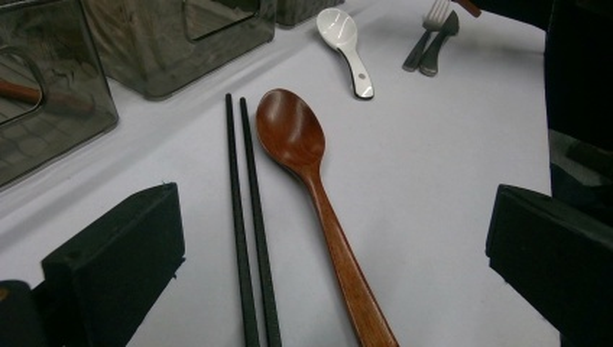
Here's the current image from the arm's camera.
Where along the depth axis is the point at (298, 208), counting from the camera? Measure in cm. The depth of the point at (298, 208) is 17.0 centimetres.
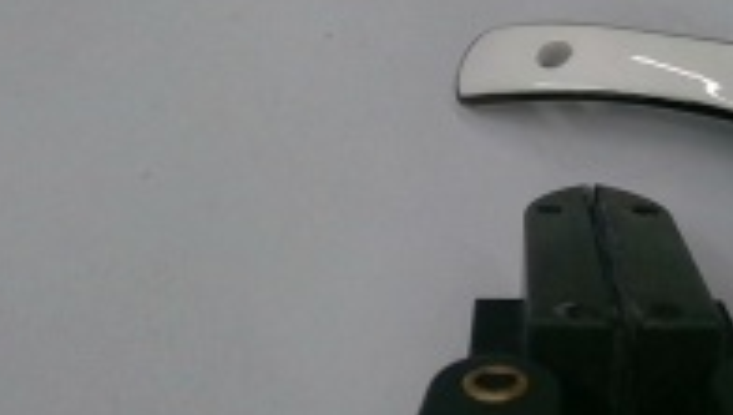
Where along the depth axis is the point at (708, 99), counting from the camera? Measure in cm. The depth of the point at (708, 99) is 12.3 centimetres.
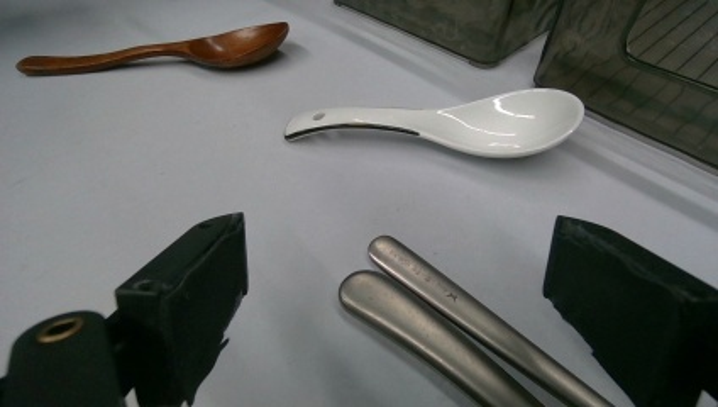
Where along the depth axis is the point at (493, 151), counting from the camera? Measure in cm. The depth of the point at (493, 151) is 15.6 centimetres.
